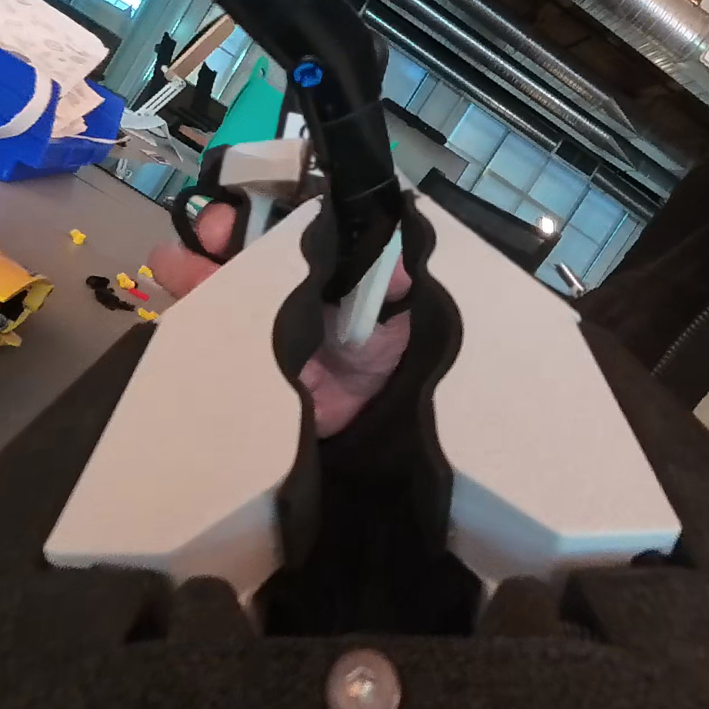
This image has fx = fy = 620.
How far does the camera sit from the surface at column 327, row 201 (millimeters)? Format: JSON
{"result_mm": 123}
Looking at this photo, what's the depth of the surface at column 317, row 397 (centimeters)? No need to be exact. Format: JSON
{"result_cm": 28}
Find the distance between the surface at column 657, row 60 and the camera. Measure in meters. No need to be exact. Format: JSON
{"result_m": 3.65}
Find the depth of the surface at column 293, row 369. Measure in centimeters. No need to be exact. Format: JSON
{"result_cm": 10}
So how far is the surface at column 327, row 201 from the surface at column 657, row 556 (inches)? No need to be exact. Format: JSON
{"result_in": 3}
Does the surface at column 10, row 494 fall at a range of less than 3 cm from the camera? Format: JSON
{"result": false}
